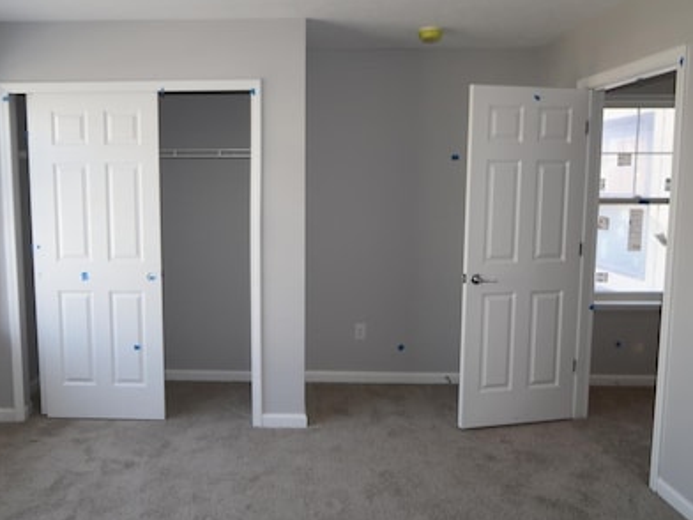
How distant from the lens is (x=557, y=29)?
3219mm

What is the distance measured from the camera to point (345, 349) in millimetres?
3837

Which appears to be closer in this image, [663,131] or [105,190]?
[105,190]

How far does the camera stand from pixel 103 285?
285 centimetres

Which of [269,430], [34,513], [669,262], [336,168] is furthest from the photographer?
[336,168]

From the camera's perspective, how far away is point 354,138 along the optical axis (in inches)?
141

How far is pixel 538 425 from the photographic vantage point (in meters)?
3.34

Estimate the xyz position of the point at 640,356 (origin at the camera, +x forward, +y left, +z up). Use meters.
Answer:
(4.10, -2.23, -0.72)

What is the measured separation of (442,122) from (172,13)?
2.10 m

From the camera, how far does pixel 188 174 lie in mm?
3443

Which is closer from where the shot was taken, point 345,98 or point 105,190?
point 105,190

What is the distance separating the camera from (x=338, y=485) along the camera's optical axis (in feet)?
8.33

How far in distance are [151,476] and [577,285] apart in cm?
280

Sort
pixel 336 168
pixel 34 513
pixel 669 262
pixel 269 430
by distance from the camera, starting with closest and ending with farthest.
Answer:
1. pixel 34 513
2. pixel 669 262
3. pixel 269 430
4. pixel 336 168

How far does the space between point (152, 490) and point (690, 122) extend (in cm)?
313

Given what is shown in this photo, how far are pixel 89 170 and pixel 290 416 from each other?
2.02 m

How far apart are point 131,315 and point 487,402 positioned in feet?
7.67

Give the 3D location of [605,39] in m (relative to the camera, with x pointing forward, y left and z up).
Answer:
(2.92, -1.48, 1.30)

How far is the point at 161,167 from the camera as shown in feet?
11.2

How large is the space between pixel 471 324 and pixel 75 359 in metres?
2.55

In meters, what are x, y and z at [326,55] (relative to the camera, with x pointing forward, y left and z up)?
(3.45, 0.17, 1.55)

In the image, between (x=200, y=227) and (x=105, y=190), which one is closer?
(x=105, y=190)

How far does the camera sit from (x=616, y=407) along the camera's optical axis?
3687mm
